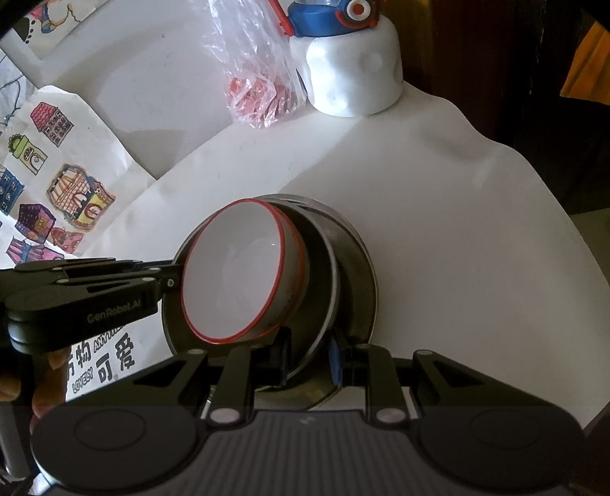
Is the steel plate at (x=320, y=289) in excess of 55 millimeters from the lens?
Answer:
yep
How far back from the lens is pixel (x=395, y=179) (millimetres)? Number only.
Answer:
238
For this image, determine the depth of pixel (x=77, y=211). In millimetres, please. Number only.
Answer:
299
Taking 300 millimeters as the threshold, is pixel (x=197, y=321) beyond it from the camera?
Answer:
nope
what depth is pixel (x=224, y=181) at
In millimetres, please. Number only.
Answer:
300
